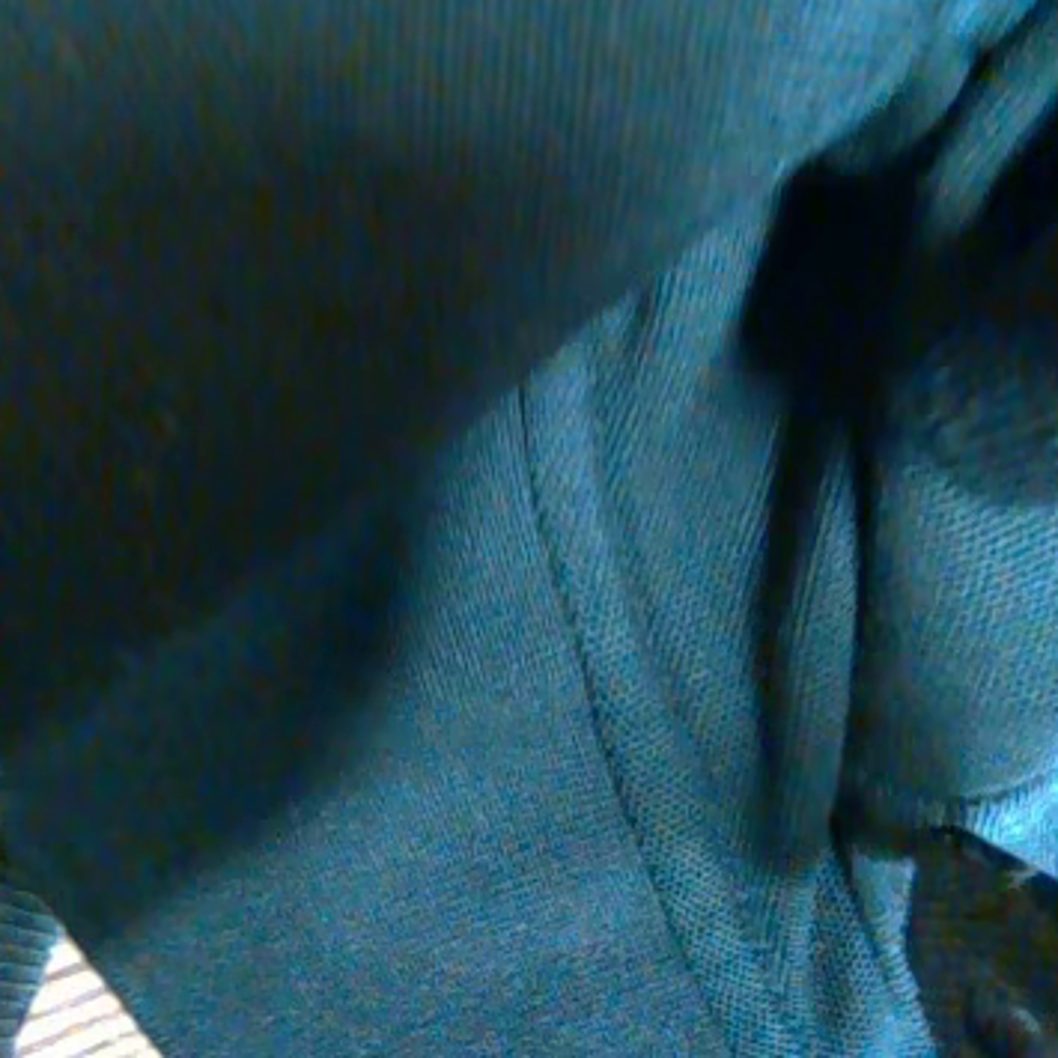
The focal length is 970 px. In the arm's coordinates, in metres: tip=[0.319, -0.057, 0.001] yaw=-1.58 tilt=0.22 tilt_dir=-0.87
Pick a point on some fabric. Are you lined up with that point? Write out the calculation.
Fabric: pixel (678, 427)
Spot straight below the gripper: (464, 820)
Offset right in the image ≈ 0.020 m
Offset up in the image ≈ 0.042 m
Image right, in the arm's axes = (cos(yaw), sin(yaw)) = (cos(-1.58), sin(-1.58)) = (-0.009, -1.000)
Image up, in the arm's axes = (-sin(yaw), cos(yaw)) = (1.000, -0.009)
Move = offset right * image right + offset up * image up = 0.020 * (-0.009, -1.000) + 0.042 * (1.000, -0.009) = (0.042, -0.020) m
Goal = tip + move = (0.319, -0.057) + (0.042, -0.020) = (0.361, -0.077) m
Length of the move = sqrt(0.042^2 + (-0.020)^2) = 0.047 m
Lined up (within 0.02 m)? 0.047 >= 0.02, so no
